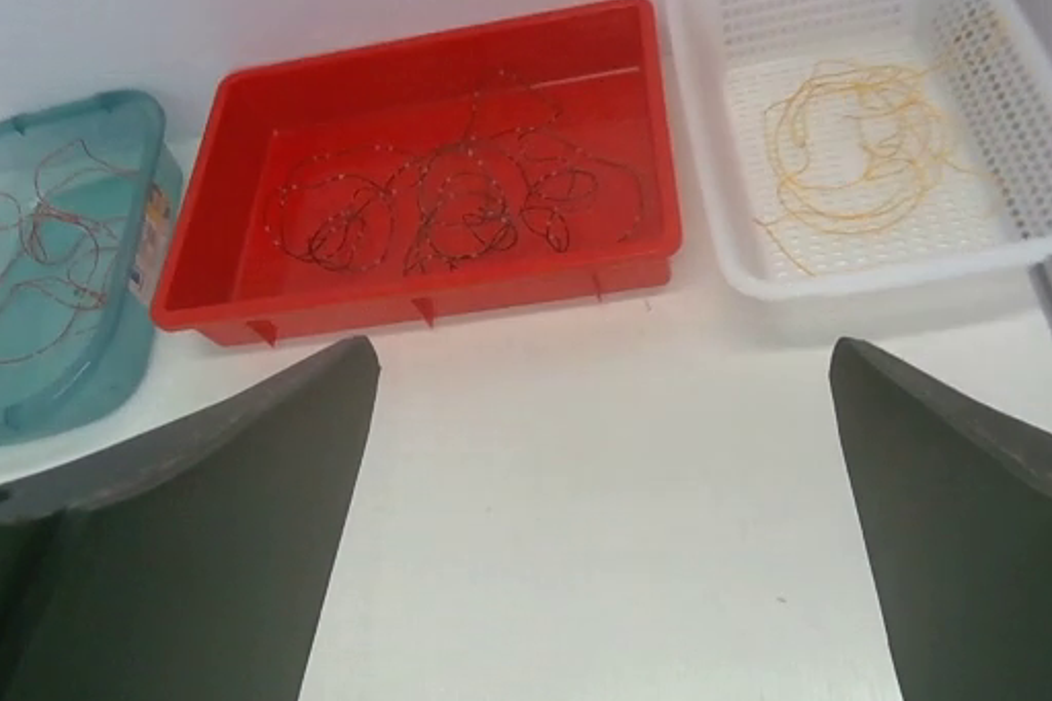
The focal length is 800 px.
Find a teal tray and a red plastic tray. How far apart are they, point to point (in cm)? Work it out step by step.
Teal tray: at (62, 194), depth ≈ 83.4 cm
Red plastic tray: at (483, 167), depth ≈ 76.9 cm
Offset across the image ≈ 45.9 cm
Depth offset = 83.4 − 76.9 = 6.5 cm
Distance = √(offset across the image² + depth offset²) = √(45.9² + 6.5²) = 46.4 cm
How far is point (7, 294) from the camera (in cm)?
78.2
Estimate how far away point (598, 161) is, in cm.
74.8
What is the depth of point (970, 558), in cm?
9.2
